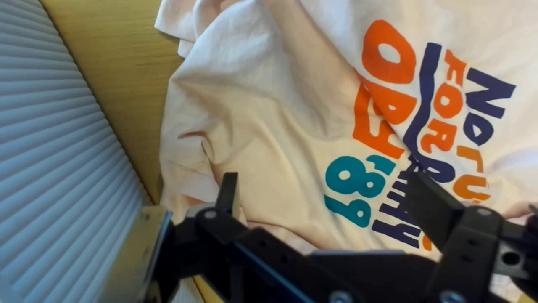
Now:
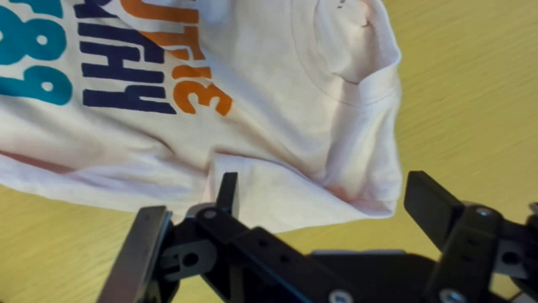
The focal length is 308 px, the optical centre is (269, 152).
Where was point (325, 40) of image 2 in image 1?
out of view
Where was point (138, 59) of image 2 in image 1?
hidden
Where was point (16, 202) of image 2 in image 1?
hidden
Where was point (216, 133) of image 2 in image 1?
hidden
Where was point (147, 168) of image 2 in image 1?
hidden
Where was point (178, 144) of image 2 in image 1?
hidden
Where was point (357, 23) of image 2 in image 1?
out of view
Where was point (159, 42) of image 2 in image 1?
hidden
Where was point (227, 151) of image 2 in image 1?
hidden
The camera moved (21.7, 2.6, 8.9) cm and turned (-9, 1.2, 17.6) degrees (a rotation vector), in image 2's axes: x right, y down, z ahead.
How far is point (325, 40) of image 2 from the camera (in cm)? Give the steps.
Match in image 1: out of view, so can't triangulate
Depth by eye ≈ 20.8 cm
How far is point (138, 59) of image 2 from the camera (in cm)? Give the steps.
Match in image 1: hidden, so can't triangulate
Depth by eye ≈ 19.9 cm
